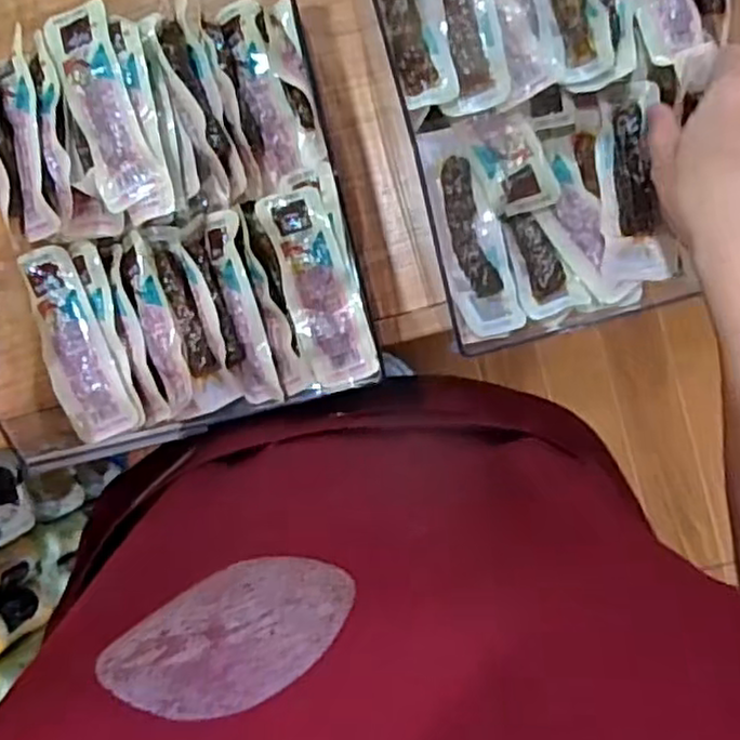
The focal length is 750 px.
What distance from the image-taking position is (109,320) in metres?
0.46

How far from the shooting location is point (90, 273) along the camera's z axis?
0.46 meters

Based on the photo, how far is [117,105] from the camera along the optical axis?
41.4cm

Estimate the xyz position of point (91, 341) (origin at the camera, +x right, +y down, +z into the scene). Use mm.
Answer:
(-173, -18, 451)

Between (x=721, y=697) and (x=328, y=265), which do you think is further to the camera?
(x=328, y=265)

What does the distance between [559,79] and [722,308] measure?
164 mm

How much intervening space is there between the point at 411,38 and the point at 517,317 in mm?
167

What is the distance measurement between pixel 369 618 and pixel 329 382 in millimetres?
263

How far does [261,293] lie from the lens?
46.0 centimetres

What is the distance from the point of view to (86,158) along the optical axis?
16.85 inches

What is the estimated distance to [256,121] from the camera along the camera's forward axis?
451mm

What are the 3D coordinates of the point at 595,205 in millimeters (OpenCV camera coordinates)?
(131, -97, 453)

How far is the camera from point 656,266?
17.57 inches

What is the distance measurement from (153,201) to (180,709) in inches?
12.23

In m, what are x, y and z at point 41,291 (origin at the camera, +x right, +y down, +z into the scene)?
(-0.203, -0.048, 0.447)

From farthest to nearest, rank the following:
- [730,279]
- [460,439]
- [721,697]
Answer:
[460,439], [730,279], [721,697]

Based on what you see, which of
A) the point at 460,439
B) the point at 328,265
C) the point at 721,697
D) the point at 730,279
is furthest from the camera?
the point at 328,265

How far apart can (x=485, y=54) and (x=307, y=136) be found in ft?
0.37

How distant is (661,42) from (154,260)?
324mm

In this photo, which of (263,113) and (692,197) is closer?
(692,197)

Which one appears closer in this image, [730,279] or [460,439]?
[730,279]

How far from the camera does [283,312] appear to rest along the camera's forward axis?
0.46 metres

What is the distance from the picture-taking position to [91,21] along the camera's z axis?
0.42 m
